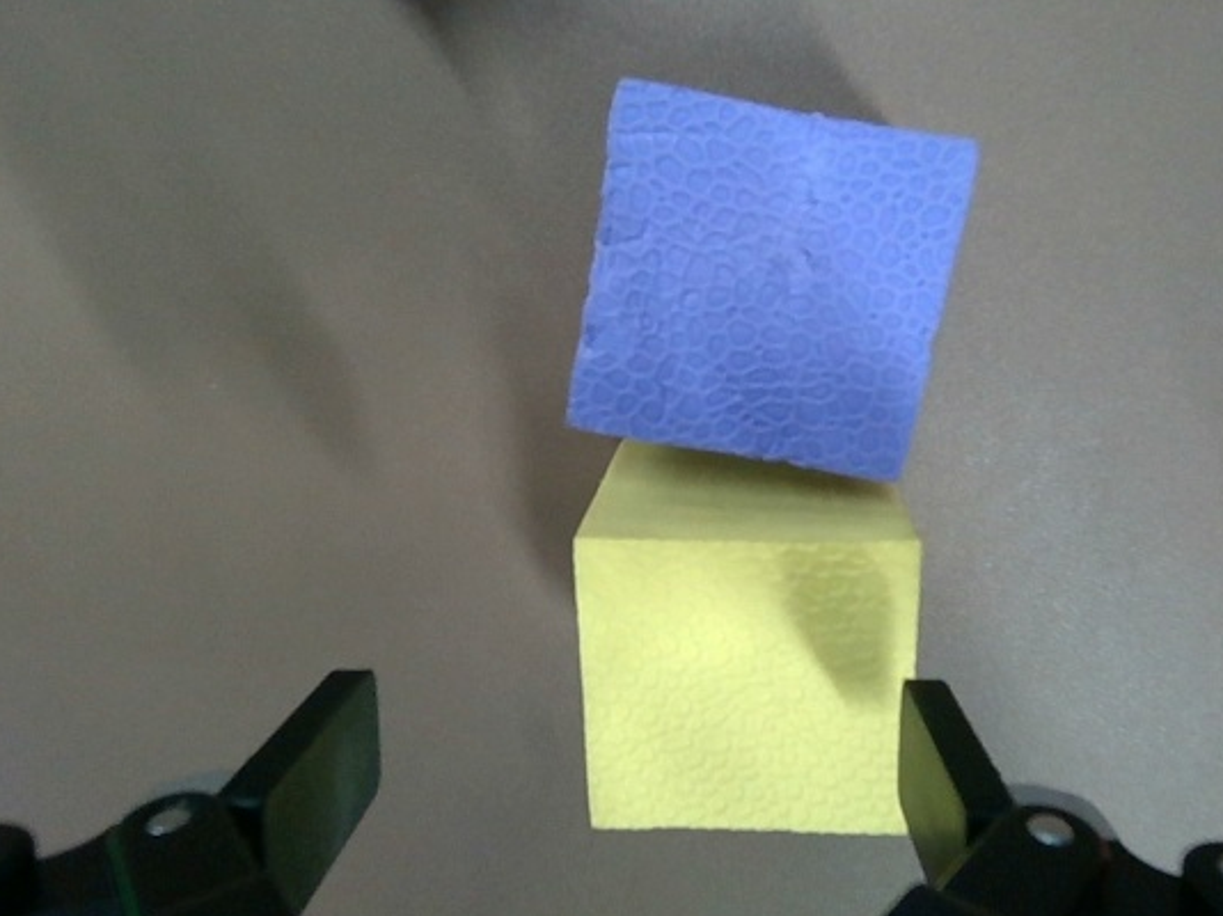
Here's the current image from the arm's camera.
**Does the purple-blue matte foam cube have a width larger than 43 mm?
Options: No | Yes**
Yes

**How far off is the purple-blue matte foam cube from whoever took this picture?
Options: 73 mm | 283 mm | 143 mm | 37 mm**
143 mm

